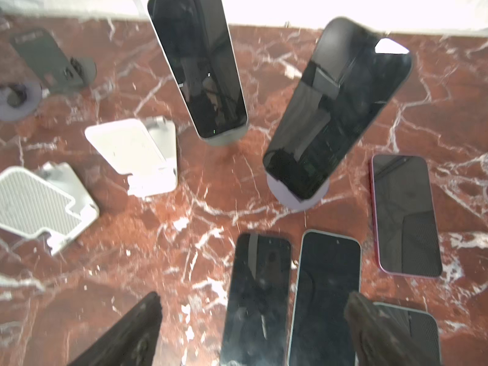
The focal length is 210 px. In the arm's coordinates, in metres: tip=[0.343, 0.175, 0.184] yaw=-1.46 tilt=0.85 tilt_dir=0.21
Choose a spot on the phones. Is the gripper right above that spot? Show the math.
Phones: pixel (328, 285)
Spot straight below the gripper: (267, 283)
Error right in the picture ≈ 0.071 m
Error up in the picture ≈ -0.001 m
Picture right, in the arm's axes = (cos(yaw), sin(yaw)) = (cos(-1.46), sin(-1.46)) = (0.111, -0.994)
Picture up, in the arm's axes = (-sin(yaw), cos(yaw)) = (0.994, 0.111)
Move = error right × picture right + error up × picture up = 0.071 × (0.111, -0.994) + (-0.001) × (0.994, 0.111) = (0.007, -0.071) m
Target = tip + move = (0.343, 0.175) + (0.007, -0.071) = (0.350, 0.104) m
Distance to move = √(0.007² + (-0.071)²) = 0.071 m
Lined up (within 0.02 m)? 0.071 ≥ 0.02, so no
